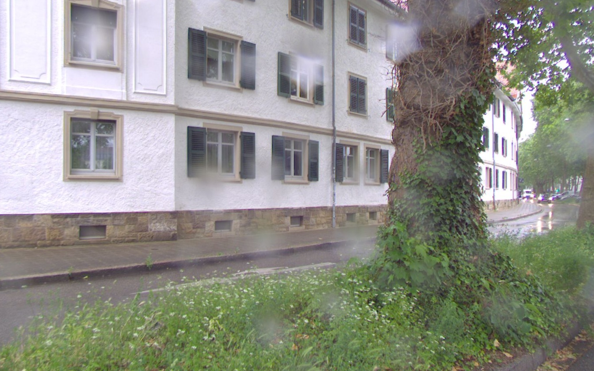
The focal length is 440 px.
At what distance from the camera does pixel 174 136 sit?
493 inches

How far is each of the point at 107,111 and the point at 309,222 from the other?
837 cm

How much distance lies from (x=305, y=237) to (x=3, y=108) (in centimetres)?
911

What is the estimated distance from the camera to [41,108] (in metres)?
10.8

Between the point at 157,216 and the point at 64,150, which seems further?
the point at 157,216

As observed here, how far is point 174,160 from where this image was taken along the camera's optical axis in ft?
41.1

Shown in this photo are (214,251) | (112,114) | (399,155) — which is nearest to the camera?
(399,155)

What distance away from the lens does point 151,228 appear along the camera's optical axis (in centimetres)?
1211

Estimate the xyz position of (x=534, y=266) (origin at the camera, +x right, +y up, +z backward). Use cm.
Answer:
(355, -118, -693)

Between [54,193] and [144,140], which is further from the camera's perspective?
[144,140]

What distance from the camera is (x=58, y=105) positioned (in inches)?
433

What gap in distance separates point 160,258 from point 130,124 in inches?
172

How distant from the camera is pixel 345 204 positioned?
728 inches

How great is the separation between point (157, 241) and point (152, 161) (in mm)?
2198

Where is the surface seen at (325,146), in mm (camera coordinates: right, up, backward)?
(1115, 1484, -17634)

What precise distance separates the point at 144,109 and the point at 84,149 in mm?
2033

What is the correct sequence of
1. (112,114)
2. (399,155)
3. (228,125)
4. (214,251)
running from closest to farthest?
1. (399,155)
2. (214,251)
3. (112,114)
4. (228,125)

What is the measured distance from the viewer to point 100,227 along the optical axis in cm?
1159

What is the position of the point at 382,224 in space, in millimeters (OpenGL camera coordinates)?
(991, -440, -5198)

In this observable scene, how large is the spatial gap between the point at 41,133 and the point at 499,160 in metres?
36.0

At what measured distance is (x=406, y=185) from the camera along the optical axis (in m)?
5.04

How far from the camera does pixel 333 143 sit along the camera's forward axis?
18.0 m

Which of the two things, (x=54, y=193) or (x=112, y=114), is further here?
(x=112, y=114)
